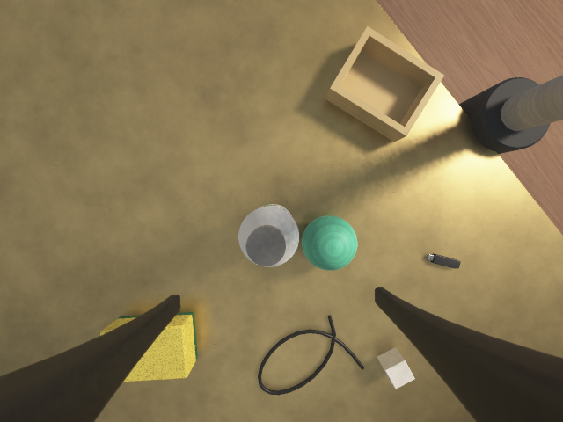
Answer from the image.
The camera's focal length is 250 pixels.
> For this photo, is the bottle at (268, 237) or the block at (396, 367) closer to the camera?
Closer: the bottle
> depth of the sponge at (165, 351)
I'd say 30.7 cm.
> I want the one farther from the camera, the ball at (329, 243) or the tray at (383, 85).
My answer is the tray.
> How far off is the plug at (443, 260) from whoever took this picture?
Its depth is about 33.4 cm.
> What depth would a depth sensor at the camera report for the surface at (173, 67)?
Maybe 32.7 cm.
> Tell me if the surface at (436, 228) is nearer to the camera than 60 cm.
Yes
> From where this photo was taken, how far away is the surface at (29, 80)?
Estimated at 32.8 cm.
